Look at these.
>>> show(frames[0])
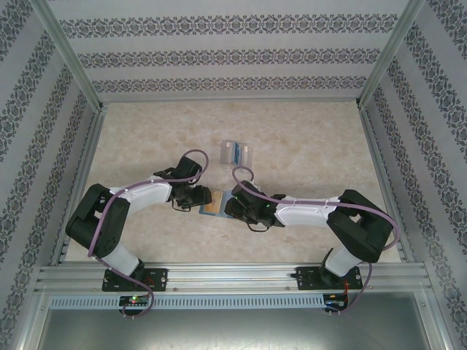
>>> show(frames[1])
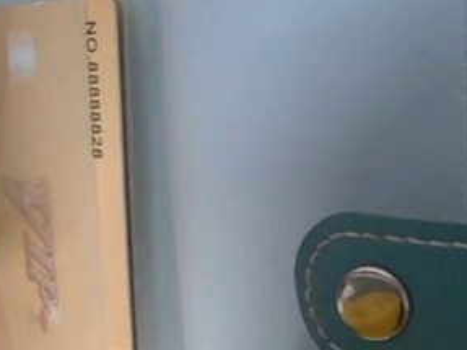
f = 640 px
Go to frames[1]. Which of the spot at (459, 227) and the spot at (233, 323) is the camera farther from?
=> The spot at (233, 323).
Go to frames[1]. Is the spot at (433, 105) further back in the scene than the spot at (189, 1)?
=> No.
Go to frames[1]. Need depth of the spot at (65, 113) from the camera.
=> About 129 millimeters.
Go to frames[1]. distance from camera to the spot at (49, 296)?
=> About 139 millimeters.
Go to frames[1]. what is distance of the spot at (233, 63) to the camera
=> About 105 millimeters.
